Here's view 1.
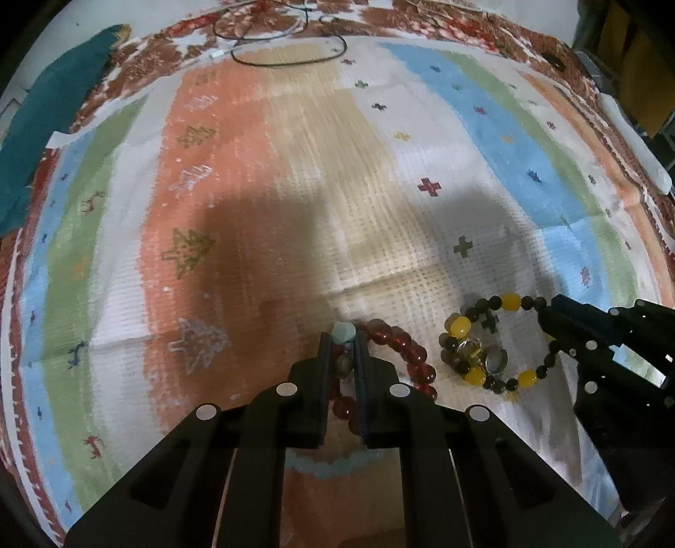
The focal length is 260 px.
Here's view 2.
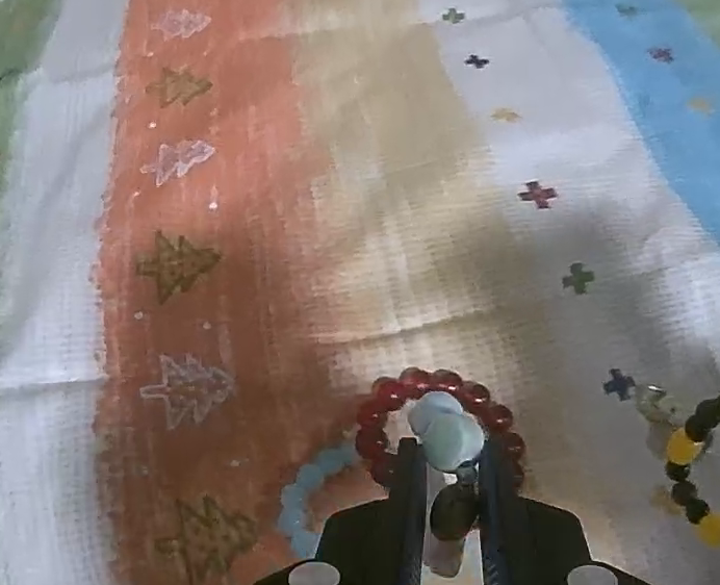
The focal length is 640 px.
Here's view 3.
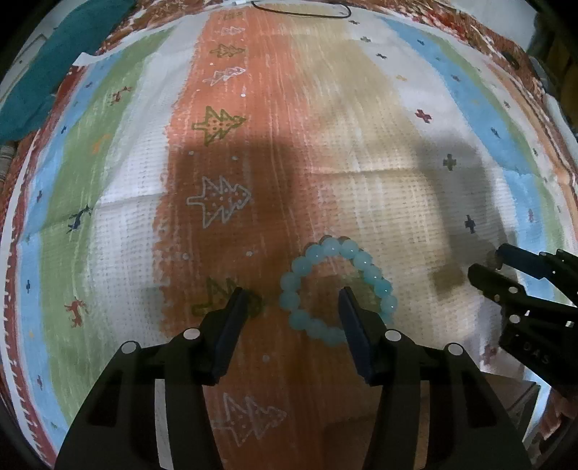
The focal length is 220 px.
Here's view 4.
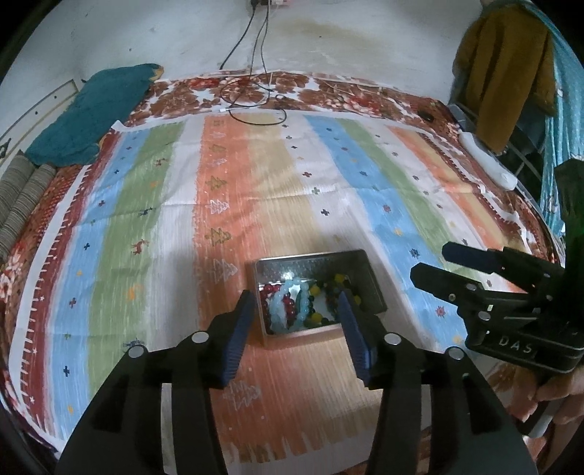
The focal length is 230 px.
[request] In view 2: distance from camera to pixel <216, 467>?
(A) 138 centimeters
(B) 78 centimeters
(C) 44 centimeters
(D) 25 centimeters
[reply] D
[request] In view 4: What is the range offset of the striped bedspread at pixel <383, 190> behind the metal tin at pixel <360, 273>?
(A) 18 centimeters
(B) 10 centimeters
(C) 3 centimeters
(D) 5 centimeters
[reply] A
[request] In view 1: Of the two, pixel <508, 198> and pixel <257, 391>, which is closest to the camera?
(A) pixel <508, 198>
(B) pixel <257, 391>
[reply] B
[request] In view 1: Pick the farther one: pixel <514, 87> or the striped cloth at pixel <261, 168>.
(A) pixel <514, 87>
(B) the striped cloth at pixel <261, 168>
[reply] A
